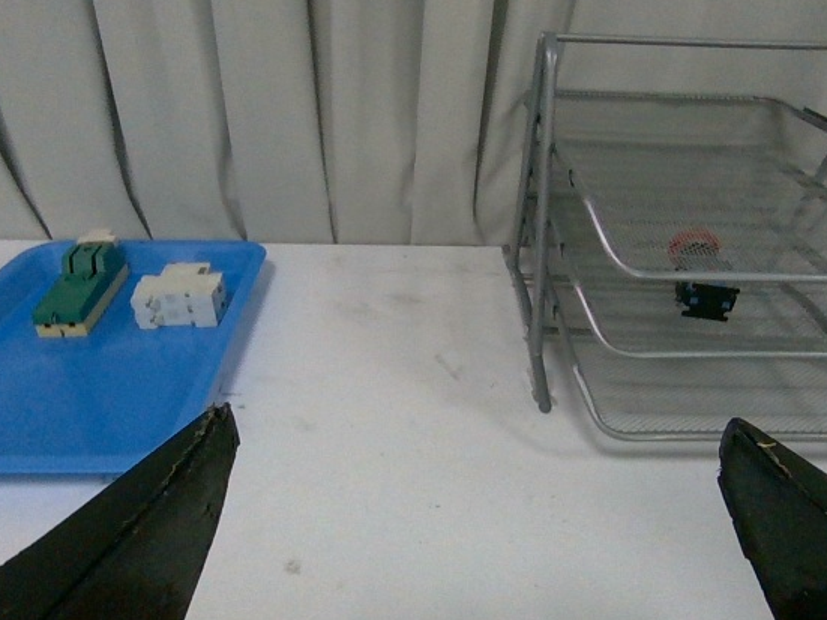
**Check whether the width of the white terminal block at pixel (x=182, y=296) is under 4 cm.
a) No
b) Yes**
a)

